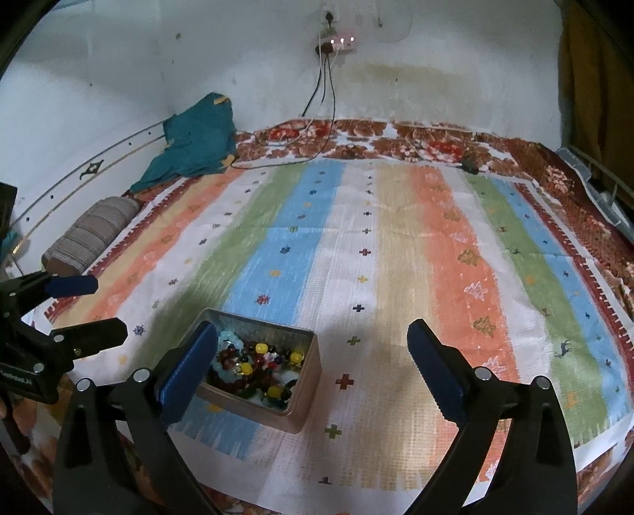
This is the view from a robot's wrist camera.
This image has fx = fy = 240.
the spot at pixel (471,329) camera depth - 27.3 centimeters.
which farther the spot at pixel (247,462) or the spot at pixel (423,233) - The spot at pixel (423,233).
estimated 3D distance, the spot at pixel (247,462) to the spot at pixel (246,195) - 60.4 centimeters.
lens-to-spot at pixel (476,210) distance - 49.1 centimeters.
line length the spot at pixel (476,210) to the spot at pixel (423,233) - 20.5 centimeters.
